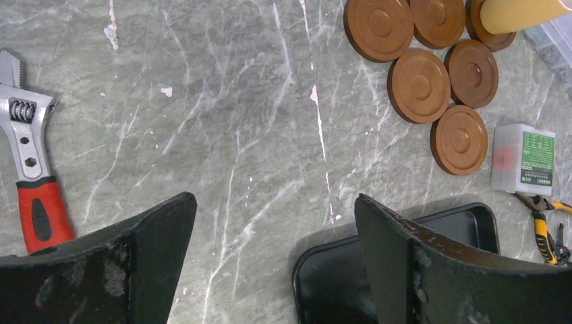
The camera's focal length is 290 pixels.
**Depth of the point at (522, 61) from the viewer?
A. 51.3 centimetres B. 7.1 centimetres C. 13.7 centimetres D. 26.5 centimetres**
A. 51.3 centimetres

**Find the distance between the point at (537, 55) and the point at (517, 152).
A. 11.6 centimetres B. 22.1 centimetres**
B. 22.1 centimetres

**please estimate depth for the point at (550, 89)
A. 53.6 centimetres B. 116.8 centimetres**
A. 53.6 centimetres

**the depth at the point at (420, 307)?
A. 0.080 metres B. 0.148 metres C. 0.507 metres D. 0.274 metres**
A. 0.080 metres

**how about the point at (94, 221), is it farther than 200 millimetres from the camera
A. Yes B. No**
A. Yes

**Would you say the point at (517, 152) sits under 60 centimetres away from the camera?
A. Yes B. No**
A. Yes

